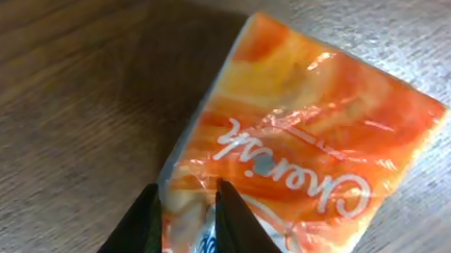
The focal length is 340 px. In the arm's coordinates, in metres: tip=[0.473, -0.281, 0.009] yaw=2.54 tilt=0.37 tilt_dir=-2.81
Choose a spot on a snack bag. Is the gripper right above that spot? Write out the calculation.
Snack bag: at (310, 128)
Where the gripper would land: (187, 200)
Offset right in the image ≈ 0.031 m
Offset up in the image ≈ 0.022 m
Image right, in the arm's axes = (cos(yaw), sin(yaw)) = (cos(2.54), sin(2.54)) = (-0.824, 0.566)
Image up, in the arm's axes = (-sin(yaw), cos(yaw)) = (-0.566, -0.824)
Move = offset right × image right + offset up × image up = 0.031 × (-0.824, 0.566) + 0.022 × (-0.566, -0.824) = (-0.038, -0.001) m
Goal = tip + move = (0.473, -0.281) + (-0.038, -0.001) = (0.435, -0.282) m
Length of the move = √((-0.038)² + (-0.001)²) = 0.038 m
Lined up (within 0.02 m)? 0.038 ≥ 0.02, so no
